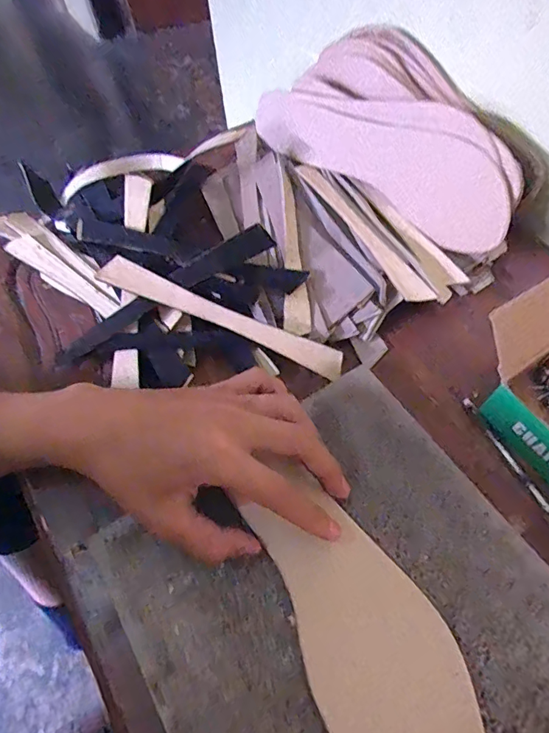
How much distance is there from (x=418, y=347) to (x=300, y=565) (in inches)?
7.14

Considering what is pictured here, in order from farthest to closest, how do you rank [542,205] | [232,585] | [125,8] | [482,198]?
[125,8]
[542,205]
[482,198]
[232,585]

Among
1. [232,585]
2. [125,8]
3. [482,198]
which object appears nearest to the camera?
[232,585]

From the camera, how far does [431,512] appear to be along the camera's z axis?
29.7 centimetres

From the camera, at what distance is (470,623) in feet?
0.885

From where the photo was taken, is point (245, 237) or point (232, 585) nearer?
point (232, 585)

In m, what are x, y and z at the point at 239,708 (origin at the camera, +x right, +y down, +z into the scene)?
(-0.018, 0.174, 0.255)

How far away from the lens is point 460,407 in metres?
0.347

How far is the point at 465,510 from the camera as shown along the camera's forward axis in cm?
29.6

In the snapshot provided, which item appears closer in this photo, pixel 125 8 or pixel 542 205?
pixel 542 205

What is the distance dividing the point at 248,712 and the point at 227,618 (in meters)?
0.044

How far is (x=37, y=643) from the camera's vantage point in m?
0.658

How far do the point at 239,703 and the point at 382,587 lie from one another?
9.4 centimetres

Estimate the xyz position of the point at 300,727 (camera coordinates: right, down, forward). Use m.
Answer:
(0.014, 0.181, 0.251)

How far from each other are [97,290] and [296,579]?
0.258 metres

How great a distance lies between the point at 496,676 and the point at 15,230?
1.504ft

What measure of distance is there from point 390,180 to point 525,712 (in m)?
0.378

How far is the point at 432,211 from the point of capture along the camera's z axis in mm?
389

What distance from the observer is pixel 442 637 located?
0.849ft

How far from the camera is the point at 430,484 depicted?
30.4cm

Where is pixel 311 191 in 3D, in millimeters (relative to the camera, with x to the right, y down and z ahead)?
(33, -158, 424)

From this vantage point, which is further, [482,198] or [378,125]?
[378,125]

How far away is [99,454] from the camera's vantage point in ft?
0.882
